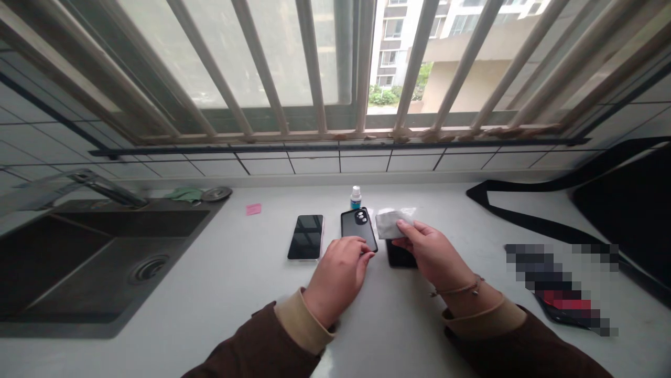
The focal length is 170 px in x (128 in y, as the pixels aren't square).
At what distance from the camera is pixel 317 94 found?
0.371m

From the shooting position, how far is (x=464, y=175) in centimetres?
54.8

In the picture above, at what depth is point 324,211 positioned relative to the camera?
1.568 feet

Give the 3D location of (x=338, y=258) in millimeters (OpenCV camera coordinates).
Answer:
(-3, 144, 265)

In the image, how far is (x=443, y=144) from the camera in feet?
1.521

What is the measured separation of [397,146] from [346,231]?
1.091 ft

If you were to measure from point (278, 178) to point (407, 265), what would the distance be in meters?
0.480

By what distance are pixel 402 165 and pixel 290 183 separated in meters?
0.378

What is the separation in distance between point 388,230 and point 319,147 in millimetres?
333

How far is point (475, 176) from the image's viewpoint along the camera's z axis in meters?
0.546

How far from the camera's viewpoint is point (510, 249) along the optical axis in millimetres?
367

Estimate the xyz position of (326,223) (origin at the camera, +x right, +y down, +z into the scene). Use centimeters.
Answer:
(-3.8, 11.7, 44.4)

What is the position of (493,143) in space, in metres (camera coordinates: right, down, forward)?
(0.417, -0.170, 0.459)

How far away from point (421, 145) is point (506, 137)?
8.36 inches

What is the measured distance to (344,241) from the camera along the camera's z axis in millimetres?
306

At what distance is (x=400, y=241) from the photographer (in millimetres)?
361

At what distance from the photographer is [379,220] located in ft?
1.153

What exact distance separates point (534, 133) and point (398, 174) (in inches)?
14.00
